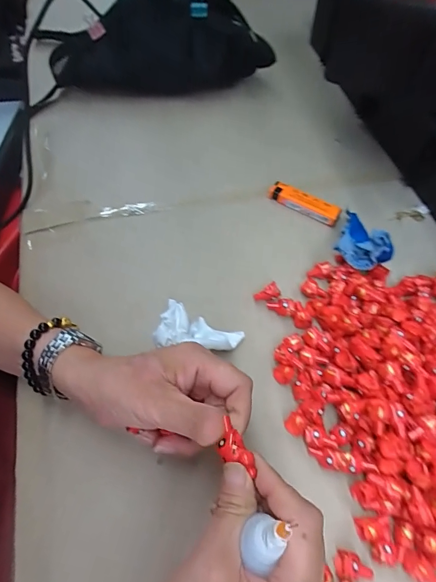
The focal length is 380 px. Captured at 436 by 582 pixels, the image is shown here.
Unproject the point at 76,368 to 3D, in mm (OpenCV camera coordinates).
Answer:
(-100, 54, 264)

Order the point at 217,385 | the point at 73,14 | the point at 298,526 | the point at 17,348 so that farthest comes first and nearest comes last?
the point at 73,14, the point at 17,348, the point at 217,385, the point at 298,526

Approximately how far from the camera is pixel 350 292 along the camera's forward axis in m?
0.36

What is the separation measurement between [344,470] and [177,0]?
55.4 centimetres

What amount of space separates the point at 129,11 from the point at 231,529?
1.832 feet

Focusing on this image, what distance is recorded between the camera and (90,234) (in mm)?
412

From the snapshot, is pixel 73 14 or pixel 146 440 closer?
pixel 146 440

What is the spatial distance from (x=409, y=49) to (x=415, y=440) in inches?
14.49

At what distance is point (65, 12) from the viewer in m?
0.49

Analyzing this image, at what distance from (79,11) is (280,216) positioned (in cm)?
36.4

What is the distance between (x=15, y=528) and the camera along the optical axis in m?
0.29

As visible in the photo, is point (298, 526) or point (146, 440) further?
point (146, 440)

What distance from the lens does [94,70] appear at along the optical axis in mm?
519

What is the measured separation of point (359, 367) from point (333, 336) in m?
0.04

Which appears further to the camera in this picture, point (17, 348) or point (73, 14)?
point (73, 14)

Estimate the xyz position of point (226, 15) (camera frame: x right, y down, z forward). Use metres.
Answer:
(0.011, -0.340, 0.465)

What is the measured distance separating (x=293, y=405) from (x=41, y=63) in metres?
0.62

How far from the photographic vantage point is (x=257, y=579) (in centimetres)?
18.2

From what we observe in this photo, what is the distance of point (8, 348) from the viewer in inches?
11.42

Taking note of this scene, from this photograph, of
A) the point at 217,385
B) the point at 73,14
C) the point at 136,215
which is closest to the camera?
the point at 217,385

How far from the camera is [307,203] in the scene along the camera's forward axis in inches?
16.39

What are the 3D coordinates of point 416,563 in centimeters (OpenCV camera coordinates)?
(14.0, 19.1, 26.8)

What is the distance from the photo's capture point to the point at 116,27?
47.3 cm
